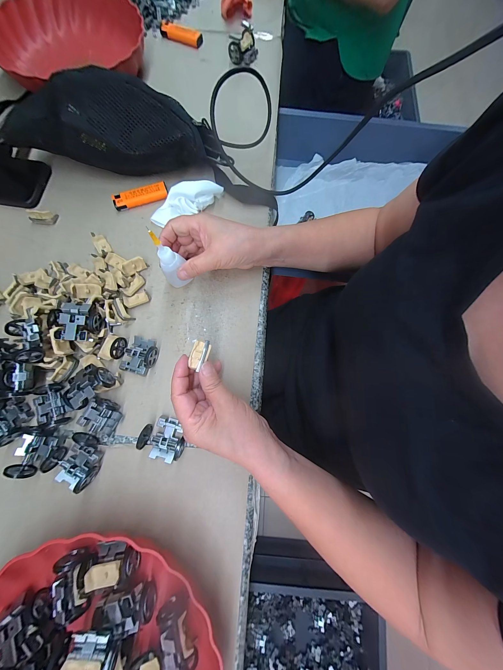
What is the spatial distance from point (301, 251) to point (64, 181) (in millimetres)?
389

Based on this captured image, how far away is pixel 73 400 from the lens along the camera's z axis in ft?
0.83

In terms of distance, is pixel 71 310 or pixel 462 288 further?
pixel 71 310

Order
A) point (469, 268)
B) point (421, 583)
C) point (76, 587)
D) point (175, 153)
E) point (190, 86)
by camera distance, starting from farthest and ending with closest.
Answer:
point (190, 86)
point (175, 153)
point (76, 587)
point (421, 583)
point (469, 268)

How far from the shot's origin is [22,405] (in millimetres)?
277

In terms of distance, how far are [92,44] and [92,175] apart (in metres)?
0.33

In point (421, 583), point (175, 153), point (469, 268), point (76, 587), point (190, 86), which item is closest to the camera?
point (469, 268)

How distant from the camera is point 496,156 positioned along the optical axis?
144mm

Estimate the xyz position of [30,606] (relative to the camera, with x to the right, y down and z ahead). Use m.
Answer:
(-0.212, 0.261, 0.219)

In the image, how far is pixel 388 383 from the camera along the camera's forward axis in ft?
0.60

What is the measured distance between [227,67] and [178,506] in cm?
72.0

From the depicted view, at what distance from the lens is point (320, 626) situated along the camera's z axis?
2.409 feet

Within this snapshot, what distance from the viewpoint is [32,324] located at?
0.868 feet

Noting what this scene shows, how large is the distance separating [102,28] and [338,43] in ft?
1.79

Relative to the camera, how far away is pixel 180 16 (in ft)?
1.53

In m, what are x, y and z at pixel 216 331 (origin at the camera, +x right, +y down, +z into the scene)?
(-0.047, -0.004, 0.304)

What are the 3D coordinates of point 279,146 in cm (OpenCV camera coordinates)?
(8.1, -54.4, 65.9)

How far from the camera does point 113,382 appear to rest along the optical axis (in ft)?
0.90

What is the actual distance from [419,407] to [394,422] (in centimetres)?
2.4

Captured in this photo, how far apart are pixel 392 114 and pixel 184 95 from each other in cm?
160.5

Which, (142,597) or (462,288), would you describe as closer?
(462,288)

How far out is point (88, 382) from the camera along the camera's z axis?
258 mm

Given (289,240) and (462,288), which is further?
(289,240)
